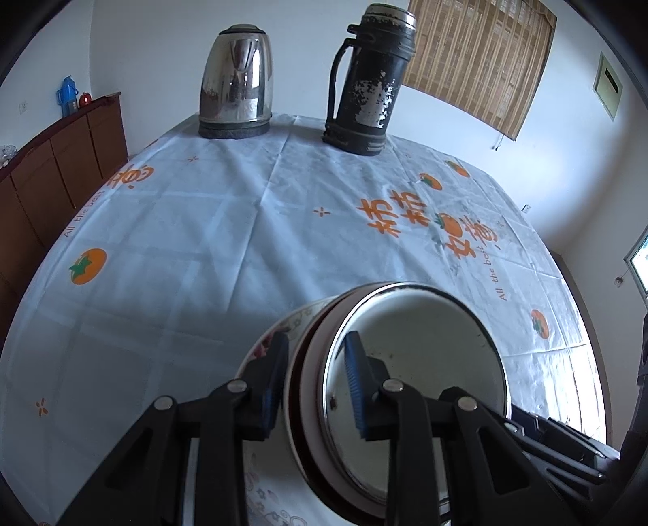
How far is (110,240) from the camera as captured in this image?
0.217 meters

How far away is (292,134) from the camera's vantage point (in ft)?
1.529

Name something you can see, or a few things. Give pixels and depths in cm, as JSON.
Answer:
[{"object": "table", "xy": [194, 226], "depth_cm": 25.2}, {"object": "steel kettle", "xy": [235, 83], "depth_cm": 34.4}, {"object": "black flask", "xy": [370, 81], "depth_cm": 33.6}]

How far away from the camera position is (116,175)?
29.6 centimetres

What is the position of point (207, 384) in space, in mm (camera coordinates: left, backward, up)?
(80, -158, -79)

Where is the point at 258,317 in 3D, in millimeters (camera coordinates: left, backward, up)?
(49, -202, -34)

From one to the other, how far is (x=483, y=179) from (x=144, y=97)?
2.357m

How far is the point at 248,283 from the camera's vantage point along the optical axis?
0.723 ft

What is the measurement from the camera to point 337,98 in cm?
43.2

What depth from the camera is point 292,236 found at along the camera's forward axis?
0.878 ft

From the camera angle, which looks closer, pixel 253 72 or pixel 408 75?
pixel 253 72

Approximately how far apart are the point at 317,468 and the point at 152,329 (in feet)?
0.580

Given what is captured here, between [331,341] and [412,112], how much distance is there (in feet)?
6.228

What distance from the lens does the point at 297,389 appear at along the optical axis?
82 millimetres

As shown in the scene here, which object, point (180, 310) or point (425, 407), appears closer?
point (425, 407)

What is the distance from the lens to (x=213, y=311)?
196 millimetres

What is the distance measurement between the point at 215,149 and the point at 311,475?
469 millimetres

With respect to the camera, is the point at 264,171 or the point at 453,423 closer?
the point at 453,423
